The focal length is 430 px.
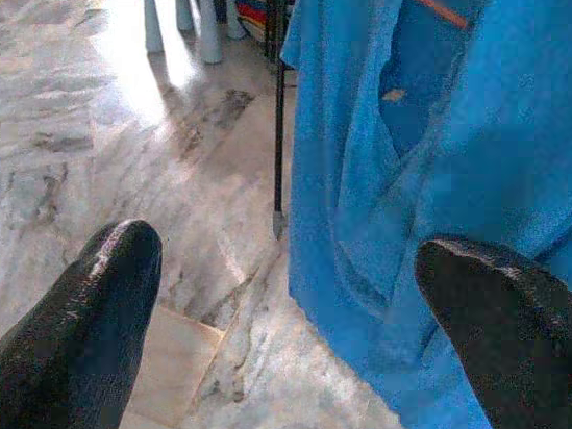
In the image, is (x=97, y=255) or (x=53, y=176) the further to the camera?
(x=53, y=176)

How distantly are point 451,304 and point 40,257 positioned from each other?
102.5 cm

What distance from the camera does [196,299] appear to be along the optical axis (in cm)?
87.6

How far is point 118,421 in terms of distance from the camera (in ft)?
0.245

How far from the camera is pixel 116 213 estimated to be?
1.025 m

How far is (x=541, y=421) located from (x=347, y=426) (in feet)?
2.420

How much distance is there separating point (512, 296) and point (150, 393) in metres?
0.790

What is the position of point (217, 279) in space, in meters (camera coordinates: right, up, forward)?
(-0.150, -0.142, 0.910)

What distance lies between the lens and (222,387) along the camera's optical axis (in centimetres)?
75.6

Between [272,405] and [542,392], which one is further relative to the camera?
[272,405]

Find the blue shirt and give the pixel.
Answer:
(434,181)

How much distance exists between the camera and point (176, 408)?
2.386ft

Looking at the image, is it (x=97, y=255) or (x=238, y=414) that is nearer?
(x=97, y=255)

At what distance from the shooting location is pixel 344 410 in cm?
73.9

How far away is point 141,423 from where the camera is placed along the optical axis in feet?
2.326

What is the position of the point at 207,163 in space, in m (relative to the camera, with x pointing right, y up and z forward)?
(-0.218, 0.139, 1.167)

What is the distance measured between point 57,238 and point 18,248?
0.283 feet

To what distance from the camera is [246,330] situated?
2.738 ft
